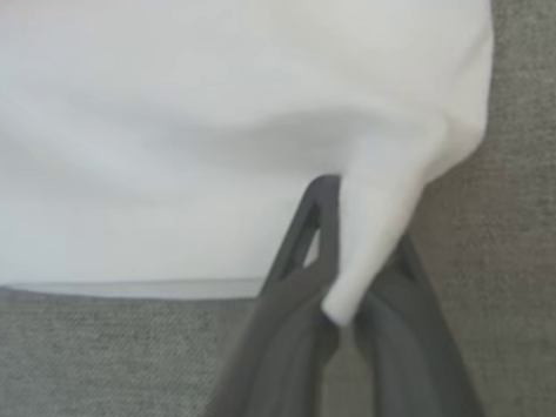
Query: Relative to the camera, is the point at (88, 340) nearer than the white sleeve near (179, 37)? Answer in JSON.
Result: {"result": false}
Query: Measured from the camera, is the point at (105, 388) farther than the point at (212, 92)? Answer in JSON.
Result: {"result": true}
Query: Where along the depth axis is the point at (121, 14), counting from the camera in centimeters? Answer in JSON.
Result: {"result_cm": 11}
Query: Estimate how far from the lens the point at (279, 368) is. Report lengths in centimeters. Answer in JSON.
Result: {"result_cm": 7}
